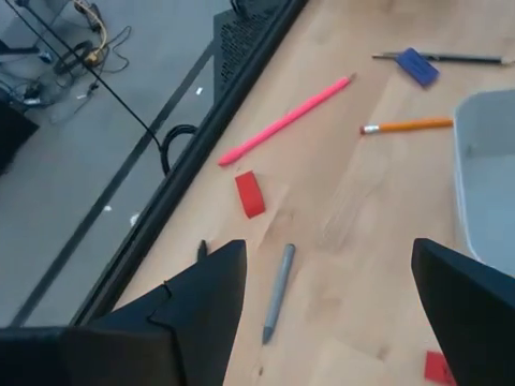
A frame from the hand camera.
The grey crayon is, relative to the gripper in this image, on the left.
Relative to the orange pencil at column 407, row 128, the pink pencil at column 285, row 118 is on the left in the image.
To place the orange pencil at column 407, row 128 at the red eraser, the robot would have to move it horizontally to the left in the image.
For the pink pencil at column 285, row 118 versus the grey crayon in the camera frame, the vertical direction is up.
the on-screen vertical direction for getting the red eraser to the orange pencil at column 407, row 128 is up
